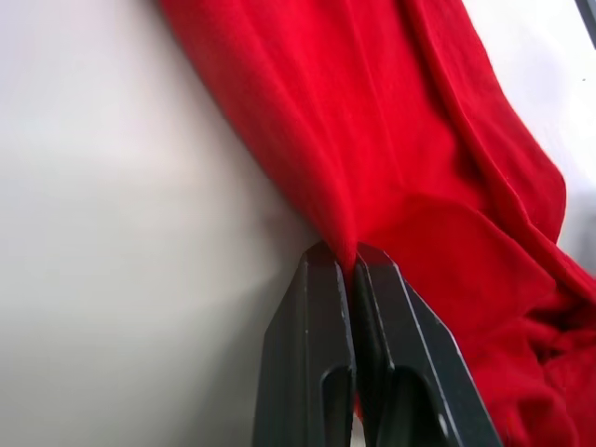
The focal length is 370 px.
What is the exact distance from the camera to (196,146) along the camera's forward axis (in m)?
0.082

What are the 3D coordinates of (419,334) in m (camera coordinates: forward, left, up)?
(0.062, -0.021, -0.019)

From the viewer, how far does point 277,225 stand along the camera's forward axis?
89mm

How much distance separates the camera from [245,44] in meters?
0.081

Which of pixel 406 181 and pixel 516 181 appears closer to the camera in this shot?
pixel 406 181

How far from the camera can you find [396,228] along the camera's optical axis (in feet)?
0.361

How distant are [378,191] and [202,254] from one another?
54 millimetres

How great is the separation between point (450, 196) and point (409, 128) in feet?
0.095

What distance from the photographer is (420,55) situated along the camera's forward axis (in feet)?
0.492

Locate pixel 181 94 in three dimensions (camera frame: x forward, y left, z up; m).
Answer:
(0.082, 0.026, 0.029)

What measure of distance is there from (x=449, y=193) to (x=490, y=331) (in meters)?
0.051

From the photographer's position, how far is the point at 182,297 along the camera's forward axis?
8.1 centimetres

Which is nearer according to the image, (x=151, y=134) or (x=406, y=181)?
(x=151, y=134)

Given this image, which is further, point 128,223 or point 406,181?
point 406,181

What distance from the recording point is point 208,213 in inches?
3.28

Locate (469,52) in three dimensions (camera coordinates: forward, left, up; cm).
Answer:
(17.2, -8.1, 8.0)

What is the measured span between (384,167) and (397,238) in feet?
0.072

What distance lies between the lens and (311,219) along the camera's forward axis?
0.281 feet

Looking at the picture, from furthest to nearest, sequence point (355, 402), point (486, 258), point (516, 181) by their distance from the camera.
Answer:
point (516, 181), point (486, 258), point (355, 402)

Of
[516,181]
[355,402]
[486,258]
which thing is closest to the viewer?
[355,402]

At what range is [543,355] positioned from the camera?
0.460 feet

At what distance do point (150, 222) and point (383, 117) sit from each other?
79 millimetres

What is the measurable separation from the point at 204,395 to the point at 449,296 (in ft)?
0.233
